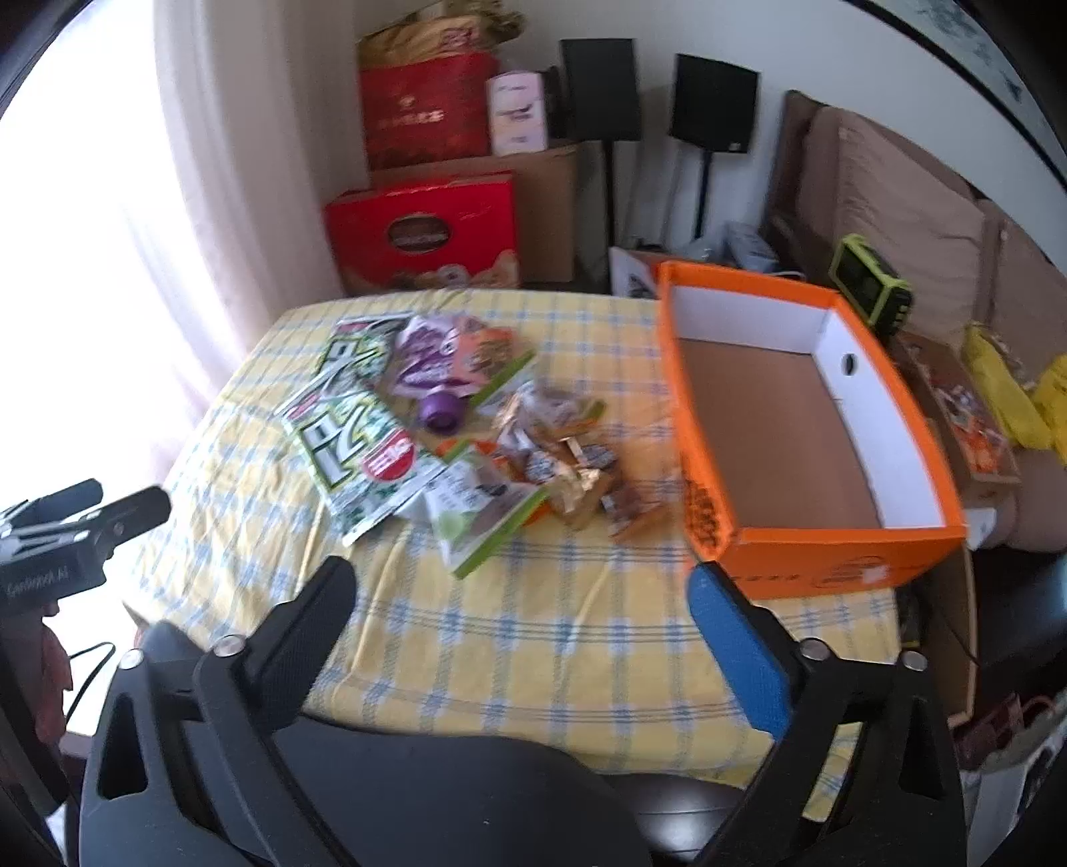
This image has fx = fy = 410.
<question>The purple cap: how wide?</question>
<answer>It measures about 32 millimeters.</answer>
